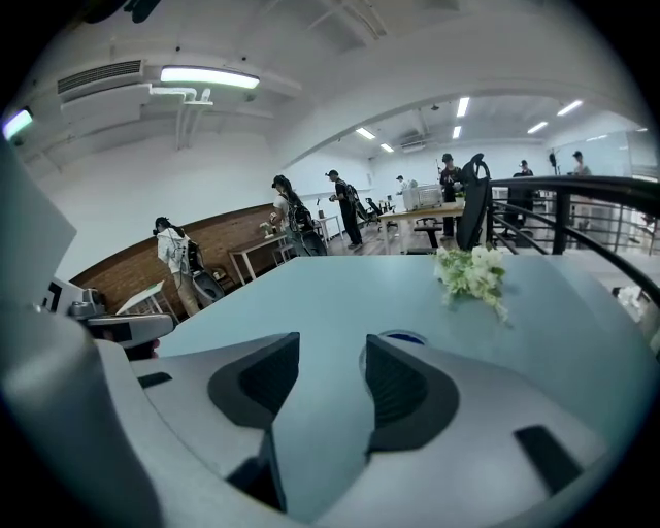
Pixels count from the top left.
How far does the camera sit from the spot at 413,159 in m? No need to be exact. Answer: 4.68 m.
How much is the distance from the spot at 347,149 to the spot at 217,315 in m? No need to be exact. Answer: 6.25 m.
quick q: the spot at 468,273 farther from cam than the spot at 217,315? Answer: Nope.
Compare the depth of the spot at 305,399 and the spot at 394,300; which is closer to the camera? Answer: The spot at 305,399.
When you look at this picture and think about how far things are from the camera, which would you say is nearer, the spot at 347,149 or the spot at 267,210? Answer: The spot at 267,210.
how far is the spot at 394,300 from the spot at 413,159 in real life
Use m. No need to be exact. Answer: 6.46 m.
